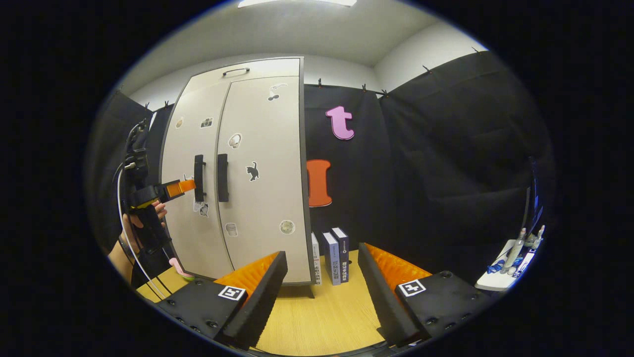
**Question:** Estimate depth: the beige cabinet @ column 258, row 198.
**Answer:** 39.6 cm

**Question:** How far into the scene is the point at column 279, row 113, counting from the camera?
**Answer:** 41.6 cm

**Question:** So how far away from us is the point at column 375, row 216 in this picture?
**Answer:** 100.4 cm

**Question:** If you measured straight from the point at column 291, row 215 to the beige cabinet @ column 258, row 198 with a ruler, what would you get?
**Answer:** 10.3 cm

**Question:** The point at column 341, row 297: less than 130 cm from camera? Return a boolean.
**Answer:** true

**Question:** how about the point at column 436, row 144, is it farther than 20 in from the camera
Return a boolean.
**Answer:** true

